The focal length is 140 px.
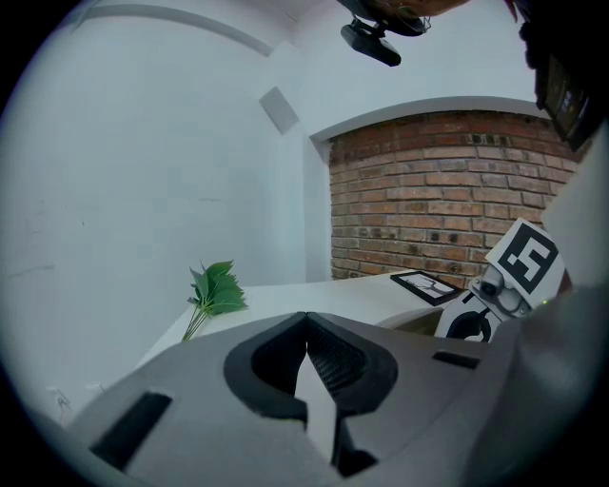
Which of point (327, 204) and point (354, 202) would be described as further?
point (327, 204)

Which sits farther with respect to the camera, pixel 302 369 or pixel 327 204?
pixel 327 204

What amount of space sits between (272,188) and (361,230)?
1.634ft

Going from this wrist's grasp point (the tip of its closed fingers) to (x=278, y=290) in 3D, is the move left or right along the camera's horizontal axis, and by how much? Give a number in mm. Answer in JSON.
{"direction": "left", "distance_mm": 87}

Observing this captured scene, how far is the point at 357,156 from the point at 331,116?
0.235m

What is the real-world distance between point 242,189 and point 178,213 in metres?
0.278

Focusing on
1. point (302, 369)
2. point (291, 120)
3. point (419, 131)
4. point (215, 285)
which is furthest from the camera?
point (291, 120)

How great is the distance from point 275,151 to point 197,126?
39.7 centimetres

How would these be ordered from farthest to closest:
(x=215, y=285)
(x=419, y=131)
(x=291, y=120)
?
(x=291, y=120)
(x=419, y=131)
(x=215, y=285)

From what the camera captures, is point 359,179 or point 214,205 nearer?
point 214,205

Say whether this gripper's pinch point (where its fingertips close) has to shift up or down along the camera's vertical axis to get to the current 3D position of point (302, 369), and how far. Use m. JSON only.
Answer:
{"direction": "down", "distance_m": 0.131}

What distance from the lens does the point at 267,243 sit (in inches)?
27.69

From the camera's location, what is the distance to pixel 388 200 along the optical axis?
584 millimetres

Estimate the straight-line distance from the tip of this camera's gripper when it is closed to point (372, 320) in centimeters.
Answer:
23.8

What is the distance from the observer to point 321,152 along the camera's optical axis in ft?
2.381

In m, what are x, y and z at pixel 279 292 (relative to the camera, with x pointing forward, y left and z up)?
(0.410, 0.075, -0.148)

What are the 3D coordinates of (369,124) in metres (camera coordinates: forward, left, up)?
(0.520, -0.303, 0.554)

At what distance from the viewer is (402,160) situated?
514mm

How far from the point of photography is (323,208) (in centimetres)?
76.7

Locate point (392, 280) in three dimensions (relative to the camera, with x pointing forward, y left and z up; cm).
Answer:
(45.3, -31.1, -13.2)

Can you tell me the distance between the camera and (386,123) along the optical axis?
513mm

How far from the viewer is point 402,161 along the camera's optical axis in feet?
1.681

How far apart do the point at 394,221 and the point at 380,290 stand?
355 millimetres

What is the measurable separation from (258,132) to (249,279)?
72.8 cm

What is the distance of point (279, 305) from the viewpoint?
1.116 ft

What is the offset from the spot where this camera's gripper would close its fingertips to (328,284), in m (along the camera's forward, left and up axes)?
(0.340, -0.071, -0.083)

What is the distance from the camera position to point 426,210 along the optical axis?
48.2 centimetres
